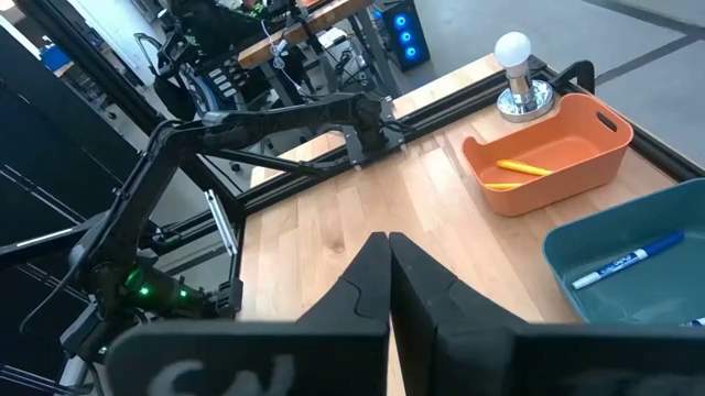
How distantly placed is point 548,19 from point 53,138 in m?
3.74

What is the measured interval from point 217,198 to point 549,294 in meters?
0.66

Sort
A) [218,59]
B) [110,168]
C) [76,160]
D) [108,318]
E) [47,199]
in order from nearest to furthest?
[108,318]
[218,59]
[47,199]
[76,160]
[110,168]

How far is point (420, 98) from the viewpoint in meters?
0.88

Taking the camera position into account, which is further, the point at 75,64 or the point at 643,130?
the point at 75,64

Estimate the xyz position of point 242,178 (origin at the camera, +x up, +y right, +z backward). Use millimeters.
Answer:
(51, -294, -994)

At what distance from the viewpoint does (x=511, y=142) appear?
601 millimetres

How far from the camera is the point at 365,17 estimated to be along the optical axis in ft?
6.66

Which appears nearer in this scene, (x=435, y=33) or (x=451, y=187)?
(x=451, y=187)

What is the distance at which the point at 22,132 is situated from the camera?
240.8 cm

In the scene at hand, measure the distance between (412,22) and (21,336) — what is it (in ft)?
10.51

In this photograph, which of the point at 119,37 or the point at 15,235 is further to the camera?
the point at 119,37

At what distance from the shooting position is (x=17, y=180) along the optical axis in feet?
7.39

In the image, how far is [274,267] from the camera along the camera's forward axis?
693 millimetres

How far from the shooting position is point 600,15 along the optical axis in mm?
2276

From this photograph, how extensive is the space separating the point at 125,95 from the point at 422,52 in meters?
2.60

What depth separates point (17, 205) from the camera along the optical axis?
2.20 m

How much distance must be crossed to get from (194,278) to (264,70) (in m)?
1.40

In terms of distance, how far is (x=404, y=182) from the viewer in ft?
2.30

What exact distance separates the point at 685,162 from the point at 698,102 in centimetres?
157.5

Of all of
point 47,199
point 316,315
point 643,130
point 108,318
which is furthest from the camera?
point 47,199

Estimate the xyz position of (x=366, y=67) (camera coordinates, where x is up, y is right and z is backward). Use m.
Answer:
(0.907, 0.128, -2.484)

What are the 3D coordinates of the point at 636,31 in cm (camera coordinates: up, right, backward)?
(95.8, 166.5, -203.2)
